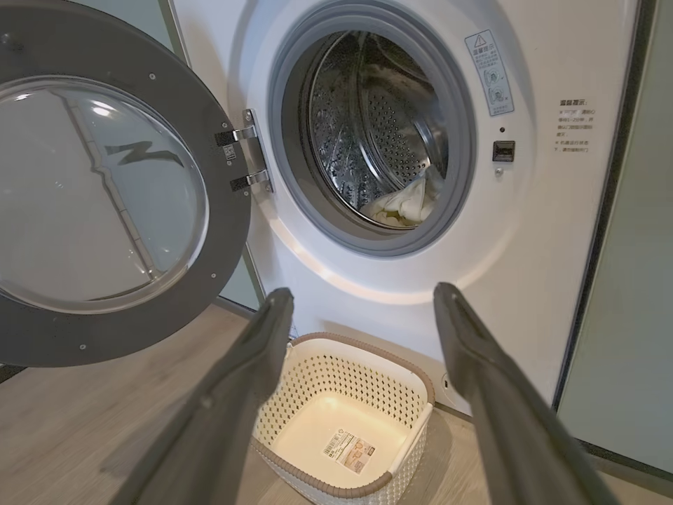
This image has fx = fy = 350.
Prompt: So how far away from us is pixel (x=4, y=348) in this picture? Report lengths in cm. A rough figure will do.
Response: 42 cm.

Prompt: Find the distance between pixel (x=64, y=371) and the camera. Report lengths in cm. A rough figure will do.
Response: 96 cm.

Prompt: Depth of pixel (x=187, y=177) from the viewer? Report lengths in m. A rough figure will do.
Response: 0.51 m.

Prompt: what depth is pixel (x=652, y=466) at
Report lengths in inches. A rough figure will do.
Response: 16 in.

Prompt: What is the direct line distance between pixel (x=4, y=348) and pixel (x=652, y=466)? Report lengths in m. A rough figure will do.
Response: 0.82 m.

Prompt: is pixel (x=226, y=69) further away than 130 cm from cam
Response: Nope.

